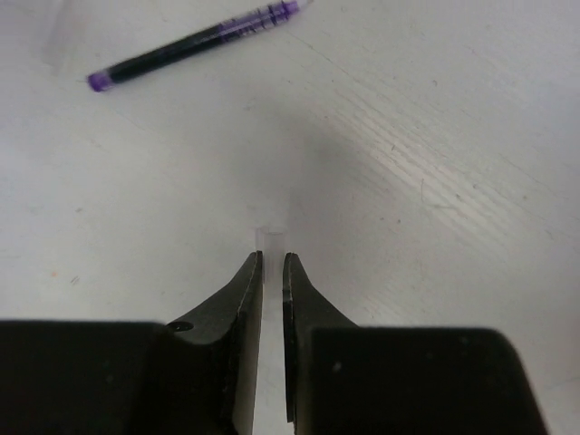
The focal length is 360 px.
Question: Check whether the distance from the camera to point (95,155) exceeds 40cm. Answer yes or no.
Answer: No

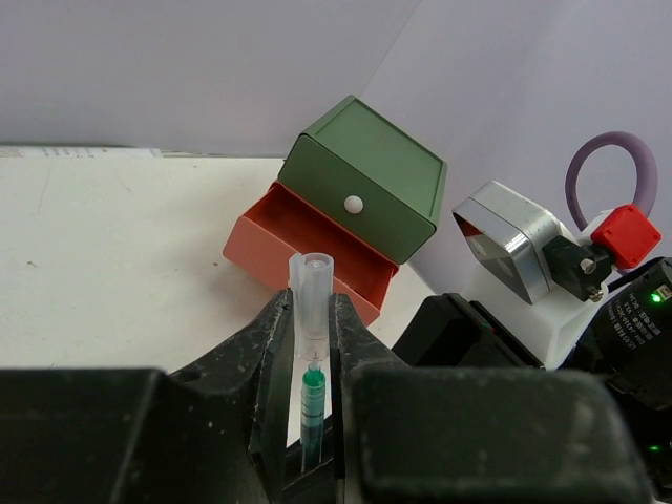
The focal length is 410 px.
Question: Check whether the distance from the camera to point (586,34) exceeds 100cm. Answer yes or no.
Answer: No

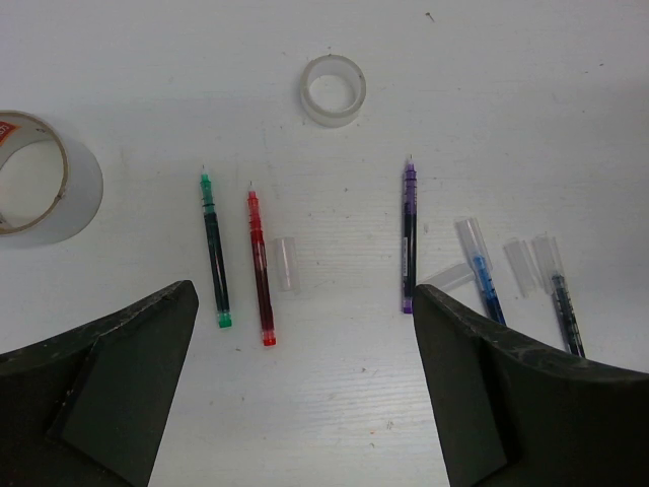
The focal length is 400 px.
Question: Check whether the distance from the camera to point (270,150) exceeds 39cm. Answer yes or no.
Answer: No

